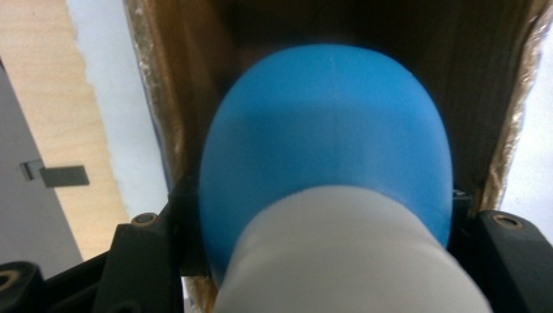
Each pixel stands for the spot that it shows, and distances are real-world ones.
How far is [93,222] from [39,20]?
200 mm

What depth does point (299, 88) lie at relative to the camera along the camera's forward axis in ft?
0.260

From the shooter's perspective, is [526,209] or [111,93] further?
[526,209]

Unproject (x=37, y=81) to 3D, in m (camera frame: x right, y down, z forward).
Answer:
(-0.217, -0.068, 0.254)

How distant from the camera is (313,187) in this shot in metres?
0.075

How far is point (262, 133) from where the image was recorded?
3.09 inches

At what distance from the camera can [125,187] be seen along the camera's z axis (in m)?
0.285

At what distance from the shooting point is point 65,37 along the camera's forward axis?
0.239 meters

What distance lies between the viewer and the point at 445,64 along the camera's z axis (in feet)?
0.330

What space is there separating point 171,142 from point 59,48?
0.244 meters

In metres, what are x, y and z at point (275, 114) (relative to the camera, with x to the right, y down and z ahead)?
(0.000, -0.012, 0.078)

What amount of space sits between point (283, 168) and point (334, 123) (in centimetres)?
1.8

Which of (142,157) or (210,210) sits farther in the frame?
(142,157)

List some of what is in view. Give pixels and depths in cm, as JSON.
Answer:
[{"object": "blue bottle", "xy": [326, 124], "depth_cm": 7.6}]

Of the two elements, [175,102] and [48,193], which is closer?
[175,102]

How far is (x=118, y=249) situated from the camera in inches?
2.92

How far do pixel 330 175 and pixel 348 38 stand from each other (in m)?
0.174

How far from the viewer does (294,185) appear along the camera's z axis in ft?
0.249
